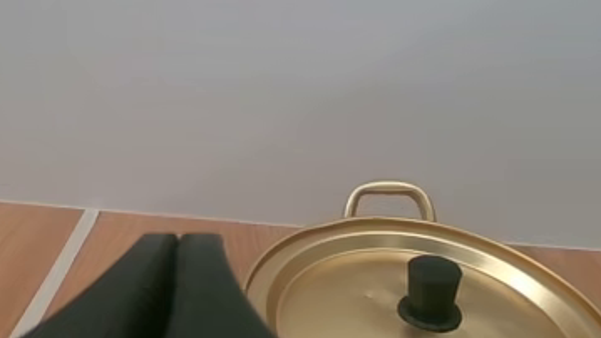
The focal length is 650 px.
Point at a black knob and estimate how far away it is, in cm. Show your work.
Pixel: (427, 308)
Opposite edges: (430, 256), (430, 330)
Apparent size = 330 - 256 = 74 px
Actual size: about 3.1 cm
Distance = focal length * actual size / apparent size = 650 * 3.1 / 74 = 27.2 cm
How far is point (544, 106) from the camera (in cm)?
46.4
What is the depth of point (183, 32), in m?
0.466
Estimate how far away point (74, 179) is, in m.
0.512
